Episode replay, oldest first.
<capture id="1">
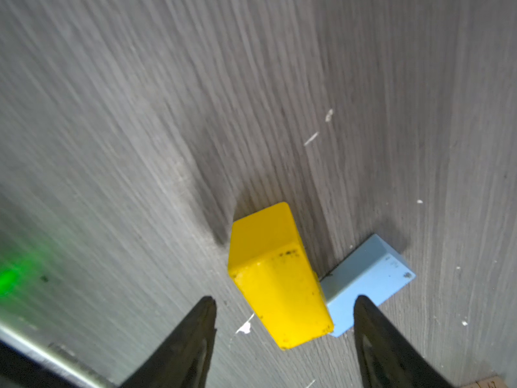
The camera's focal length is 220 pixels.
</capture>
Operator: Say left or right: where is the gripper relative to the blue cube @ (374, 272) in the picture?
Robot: Left
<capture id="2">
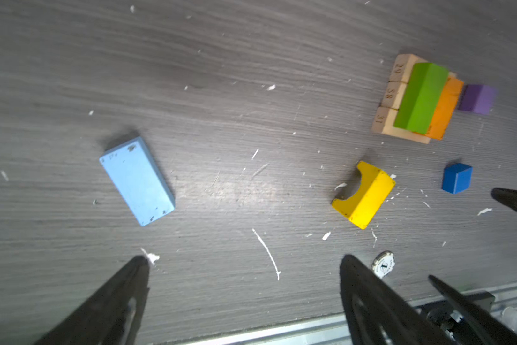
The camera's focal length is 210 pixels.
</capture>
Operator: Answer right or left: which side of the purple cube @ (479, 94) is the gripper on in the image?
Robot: Left
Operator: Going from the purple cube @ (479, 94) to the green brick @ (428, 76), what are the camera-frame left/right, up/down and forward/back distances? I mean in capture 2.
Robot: 0.104 m left, 0.005 m up, 0.050 m back
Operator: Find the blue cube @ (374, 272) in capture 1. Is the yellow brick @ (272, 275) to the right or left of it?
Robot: Left
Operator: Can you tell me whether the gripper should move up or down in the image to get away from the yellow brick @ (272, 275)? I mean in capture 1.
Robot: Down
